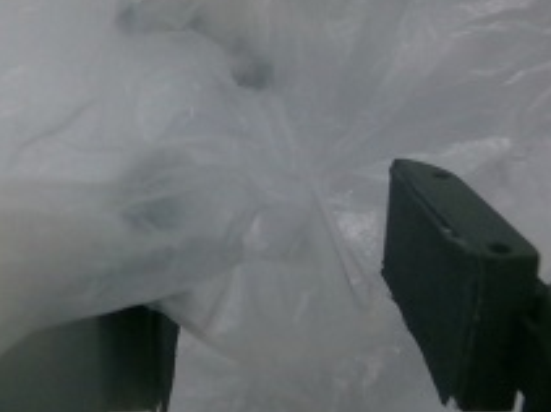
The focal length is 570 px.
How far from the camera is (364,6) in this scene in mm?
161

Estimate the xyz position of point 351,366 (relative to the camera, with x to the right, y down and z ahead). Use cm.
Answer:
(1.5, 3.2, 11.8)

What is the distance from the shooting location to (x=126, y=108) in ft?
0.47

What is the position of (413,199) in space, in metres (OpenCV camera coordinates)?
(0.020, -0.001, 0.087)

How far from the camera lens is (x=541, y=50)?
154 millimetres

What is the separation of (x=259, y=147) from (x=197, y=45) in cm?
4.4

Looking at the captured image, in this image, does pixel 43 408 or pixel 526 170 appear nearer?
pixel 43 408

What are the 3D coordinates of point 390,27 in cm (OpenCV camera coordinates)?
(3.2, -5.1, 16.0)

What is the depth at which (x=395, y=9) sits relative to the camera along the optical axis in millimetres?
161

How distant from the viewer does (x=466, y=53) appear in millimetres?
154

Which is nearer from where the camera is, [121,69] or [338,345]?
[338,345]

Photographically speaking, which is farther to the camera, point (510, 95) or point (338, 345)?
point (510, 95)

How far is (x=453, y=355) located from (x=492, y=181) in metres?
0.08

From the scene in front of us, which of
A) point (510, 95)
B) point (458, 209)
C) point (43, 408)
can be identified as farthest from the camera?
point (510, 95)

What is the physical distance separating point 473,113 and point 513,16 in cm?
3.3

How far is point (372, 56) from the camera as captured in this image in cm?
15.6

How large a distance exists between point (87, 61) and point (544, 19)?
12.7 centimetres

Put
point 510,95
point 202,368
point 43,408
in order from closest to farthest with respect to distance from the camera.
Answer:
point 43,408
point 202,368
point 510,95

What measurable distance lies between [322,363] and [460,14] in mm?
104

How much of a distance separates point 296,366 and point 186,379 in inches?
0.89

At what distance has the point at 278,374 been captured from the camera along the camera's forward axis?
0.380 ft

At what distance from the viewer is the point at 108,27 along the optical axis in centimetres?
16.2

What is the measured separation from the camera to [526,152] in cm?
14.3
